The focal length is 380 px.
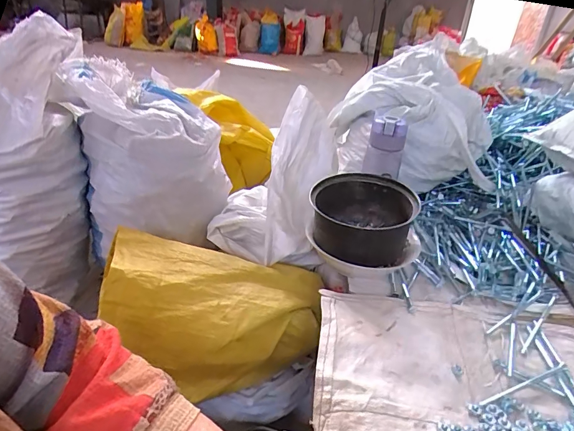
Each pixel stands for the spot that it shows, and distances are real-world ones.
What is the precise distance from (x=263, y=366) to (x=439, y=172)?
1.827 ft

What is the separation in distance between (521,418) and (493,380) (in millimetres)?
56

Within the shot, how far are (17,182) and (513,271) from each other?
85.0 cm

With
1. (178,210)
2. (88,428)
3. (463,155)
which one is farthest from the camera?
(463,155)

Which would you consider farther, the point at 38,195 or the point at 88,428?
the point at 38,195

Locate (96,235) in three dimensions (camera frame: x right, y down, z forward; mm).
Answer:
(-368, 38, 738)

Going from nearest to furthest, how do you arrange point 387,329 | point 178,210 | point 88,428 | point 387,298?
point 88,428
point 387,329
point 387,298
point 178,210

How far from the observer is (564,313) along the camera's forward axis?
627 mm

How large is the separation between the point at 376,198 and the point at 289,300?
248 millimetres

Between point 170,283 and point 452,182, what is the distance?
741 mm

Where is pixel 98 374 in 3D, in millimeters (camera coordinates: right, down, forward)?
(-143, 121, 290)

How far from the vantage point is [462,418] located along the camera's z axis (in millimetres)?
448

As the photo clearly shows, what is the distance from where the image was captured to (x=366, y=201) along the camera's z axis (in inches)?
28.48

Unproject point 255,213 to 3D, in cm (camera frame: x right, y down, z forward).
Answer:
(-6.2, -0.4, 74.2)

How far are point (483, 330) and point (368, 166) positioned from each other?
38.5 centimetres

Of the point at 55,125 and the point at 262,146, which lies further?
the point at 262,146

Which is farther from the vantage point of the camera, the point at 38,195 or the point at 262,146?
the point at 262,146

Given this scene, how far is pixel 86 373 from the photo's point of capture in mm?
298

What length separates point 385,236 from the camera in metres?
0.575

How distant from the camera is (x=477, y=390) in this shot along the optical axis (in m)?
0.487

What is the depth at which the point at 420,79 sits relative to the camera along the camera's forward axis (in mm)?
998

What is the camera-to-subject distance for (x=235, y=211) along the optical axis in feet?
2.429

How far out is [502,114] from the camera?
121.1 centimetres
